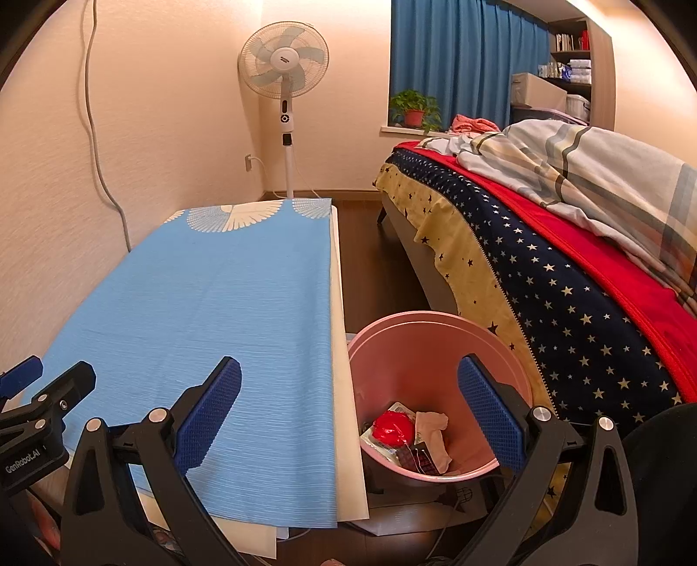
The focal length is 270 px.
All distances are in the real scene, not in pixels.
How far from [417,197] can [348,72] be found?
1093 mm

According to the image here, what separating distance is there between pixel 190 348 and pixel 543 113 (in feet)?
8.392

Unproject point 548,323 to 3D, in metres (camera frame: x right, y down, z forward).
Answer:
(0.230, 0.043, 0.244)

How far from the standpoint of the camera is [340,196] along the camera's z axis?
1652mm

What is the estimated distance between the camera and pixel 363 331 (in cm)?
34.8

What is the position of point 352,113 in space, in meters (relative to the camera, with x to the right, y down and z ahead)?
(0.024, -1.018, 1.343)

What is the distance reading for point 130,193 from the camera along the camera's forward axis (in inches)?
16.78

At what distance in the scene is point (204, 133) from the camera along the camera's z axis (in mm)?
735

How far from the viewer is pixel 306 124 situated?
53.59 inches

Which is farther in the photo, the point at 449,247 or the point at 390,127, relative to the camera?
the point at 390,127

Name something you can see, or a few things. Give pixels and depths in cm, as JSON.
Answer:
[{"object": "pink bin", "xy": [440, 320], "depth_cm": 38.1}, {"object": "counter", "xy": [344, 392], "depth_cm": 23.2}, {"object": "trash", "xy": [407, 433], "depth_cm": 40.4}]

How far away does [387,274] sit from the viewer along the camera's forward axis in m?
1.028

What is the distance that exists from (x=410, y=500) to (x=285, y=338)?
362 mm

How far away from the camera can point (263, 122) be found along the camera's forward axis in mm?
1334

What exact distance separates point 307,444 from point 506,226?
358 mm

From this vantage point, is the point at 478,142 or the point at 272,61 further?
the point at 272,61

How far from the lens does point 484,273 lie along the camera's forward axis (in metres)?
0.387

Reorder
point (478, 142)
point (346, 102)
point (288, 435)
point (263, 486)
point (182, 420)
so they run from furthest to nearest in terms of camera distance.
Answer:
point (346, 102)
point (478, 142)
point (288, 435)
point (263, 486)
point (182, 420)
